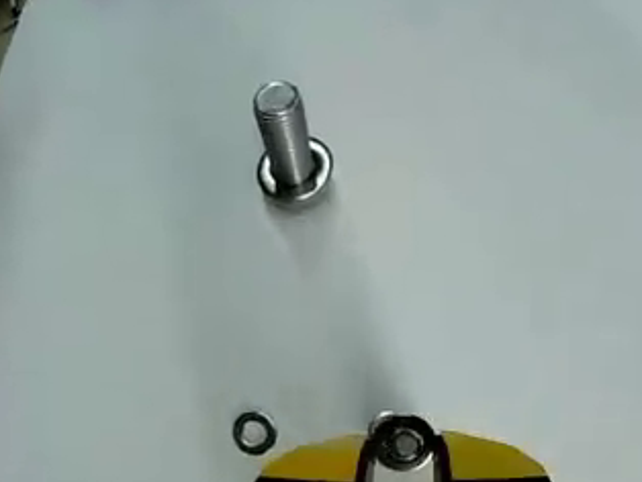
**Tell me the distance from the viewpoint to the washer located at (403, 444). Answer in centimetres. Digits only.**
11.9

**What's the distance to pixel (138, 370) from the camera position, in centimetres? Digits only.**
19.0

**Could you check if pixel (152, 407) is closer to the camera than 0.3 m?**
Yes

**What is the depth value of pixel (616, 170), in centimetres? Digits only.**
20.9

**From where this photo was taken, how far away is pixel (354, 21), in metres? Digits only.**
0.270

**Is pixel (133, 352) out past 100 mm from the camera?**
Yes

